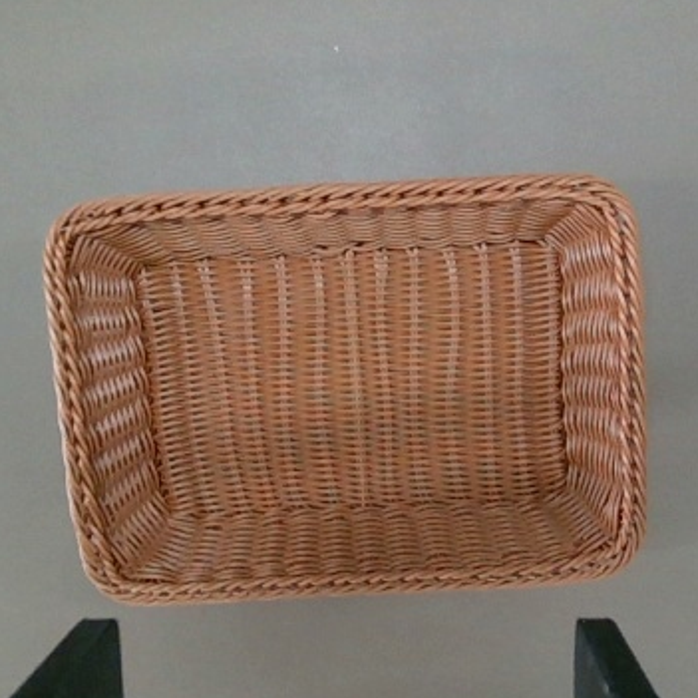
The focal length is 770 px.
(1) Looking down from my wrist, is the brown basket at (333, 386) off to my left? Format: JSON
Solution: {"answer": true}
(2) Where does the brown basket lie vertically with respect to the gripper's line of approach, according to the wrist camera? Answer in cm. Format: JSON Positive means down.
Solution: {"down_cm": -0.4}
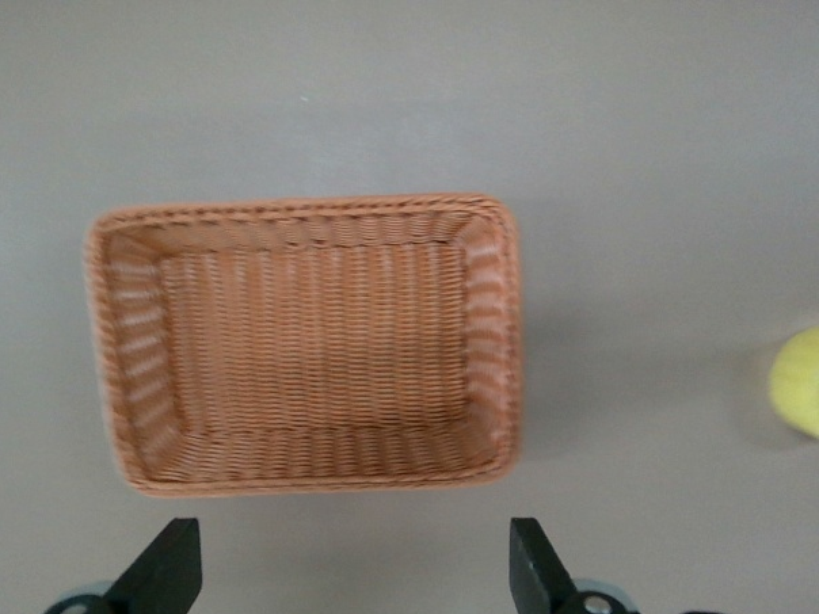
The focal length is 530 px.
(3) Looking down from my wrist, is the brown basket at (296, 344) off to my left? Format: JSON
Solution: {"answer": true}
(4) Where does the brown basket lie vertically with respect to the gripper's line of approach, according to the wrist camera? Answer in cm. Format: JSON Count down as positive.
Solution: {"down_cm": -2.1}
